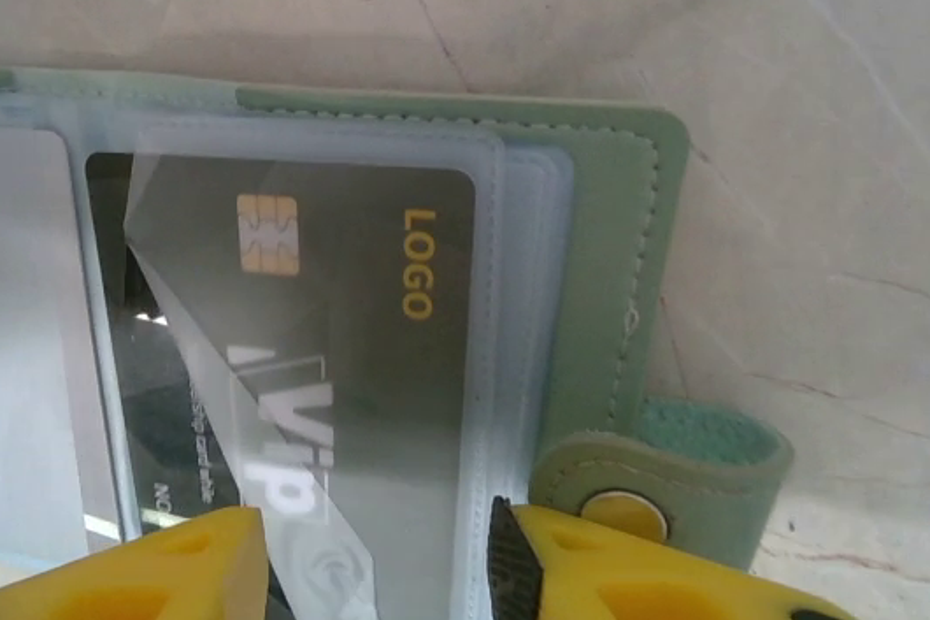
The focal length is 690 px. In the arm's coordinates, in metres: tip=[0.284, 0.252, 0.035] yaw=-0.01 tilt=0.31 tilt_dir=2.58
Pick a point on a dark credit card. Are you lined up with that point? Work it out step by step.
Dark credit card: pixel (344, 315)
Going straight down, the gripper lands at: (404, 483)
Error right in the picture: about -0.007 m
Error up in the picture: about 0.028 m
Picture right, in the arm's axes = (cos(yaw), sin(yaw)) = (cos(-0.01), sin(-0.01)) = (1.000, -0.010)
Picture up, in the arm's axes = (-sin(yaw), cos(yaw)) = (0.010, 1.000)
Move = error right * picture right + error up * picture up = -0.007 * (1.000, -0.010) + 0.028 * (0.010, 1.000) = (-0.007, 0.028) m
Target = tip + move = (0.284, 0.252) + (-0.007, 0.028) = (0.277, 0.280) m
Length of the move = sqrt((-0.007)^2 + 0.028^2) = 0.029 m
Lined up (within 0.02 m)? 0.029 >= 0.02, so no
